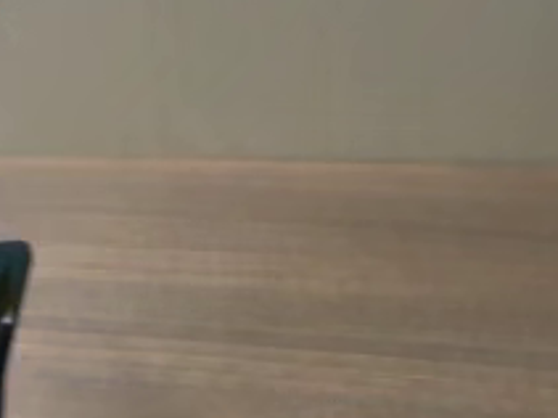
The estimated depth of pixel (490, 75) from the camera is 59.6 cm.
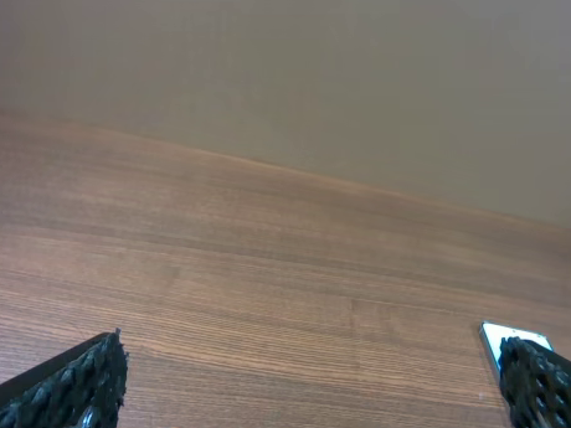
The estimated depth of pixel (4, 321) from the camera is 30.0 cm.
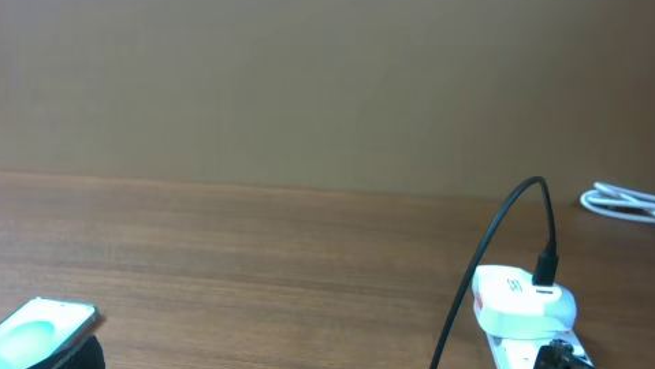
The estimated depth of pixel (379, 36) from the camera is 55.4 cm.
